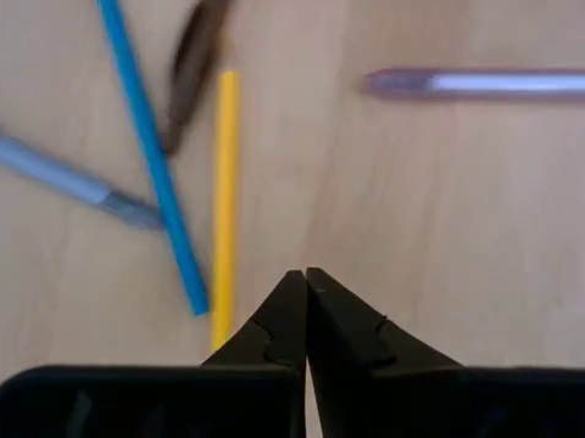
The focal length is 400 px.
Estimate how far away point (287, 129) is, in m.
0.155
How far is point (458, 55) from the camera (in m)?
0.152
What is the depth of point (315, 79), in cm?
15.4
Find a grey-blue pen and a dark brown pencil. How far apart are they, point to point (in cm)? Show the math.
Grey-blue pen: pixel (5, 152), depth ≈ 15.0 cm
Dark brown pencil: pixel (191, 71), depth ≈ 15.4 cm
Difference in the image plane ≈ 7.8 cm
Depth difference = 15.4 - 15.0 = 0.4 cm
Straight-line distance = √(difference in the image plane² + depth difference²) = √(7.8² + 0.4²) = 7.8 cm
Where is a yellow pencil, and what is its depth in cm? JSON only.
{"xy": [223, 207], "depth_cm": 15.4}
